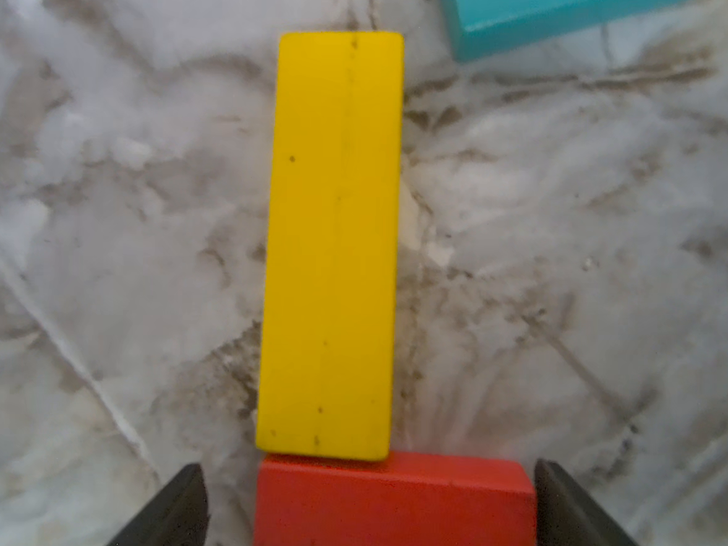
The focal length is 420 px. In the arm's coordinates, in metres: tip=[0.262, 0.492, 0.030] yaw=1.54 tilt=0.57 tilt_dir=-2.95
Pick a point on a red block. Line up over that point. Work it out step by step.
Red block: pixel (402, 538)
Going straight down, the gripper lands at: (374, 486)
Error right in the image ~ 0.007 m
Error up in the image ~ -0.006 m
Image right, in the arm's axes = (cos(yaw), sin(yaw)) = (cos(1.54), sin(1.54)) = (0.031, 1.000)
Image up, in the arm's axes = (-sin(yaw), cos(yaw)) = (-1.000, 0.031)
Move = error right * image right + error up * image up = 0.007 * (0.031, 1.000) + (-0.006) * (-1.000, 0.031) = (0.006, 0.007) m
New position = tip + move = (0.262, 0.492) + (0.006, 0.007) = (0.268, 0.499) m
Distance to move = sqrt(0.006**2 + 0.007**2) = 0.009 m
Lined up to begin with (within 0.02 m)? 0.009 < 0.02, so yes
